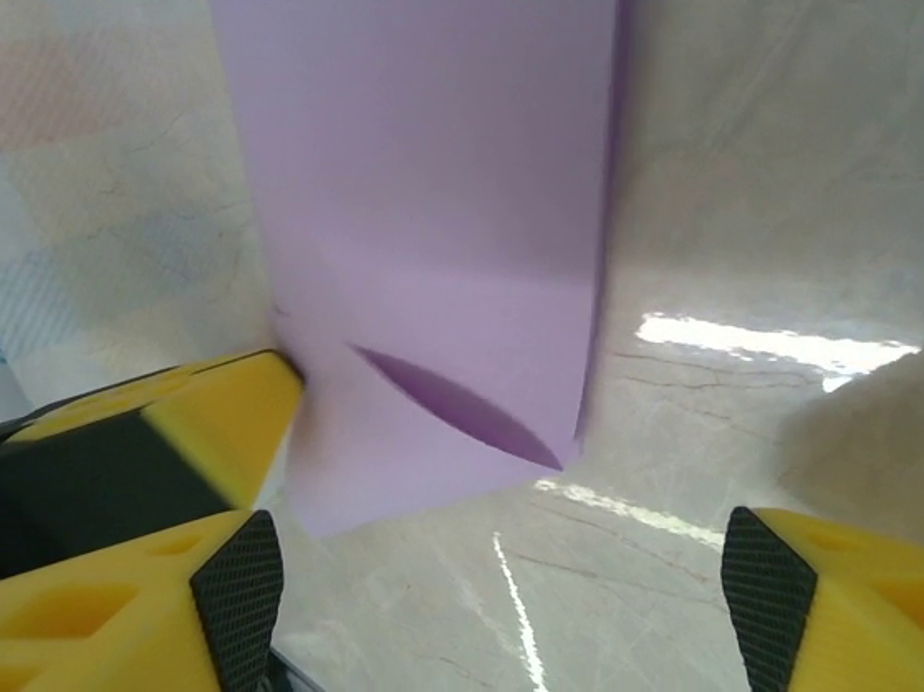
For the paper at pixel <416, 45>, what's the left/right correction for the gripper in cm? 1.4 cm to the left
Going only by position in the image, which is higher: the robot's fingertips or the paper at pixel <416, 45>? the paper at pixel <416, 45>
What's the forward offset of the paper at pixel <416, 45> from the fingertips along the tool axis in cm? 4.8 cm
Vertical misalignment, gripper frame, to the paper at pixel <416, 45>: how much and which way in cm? 6.2 cm up
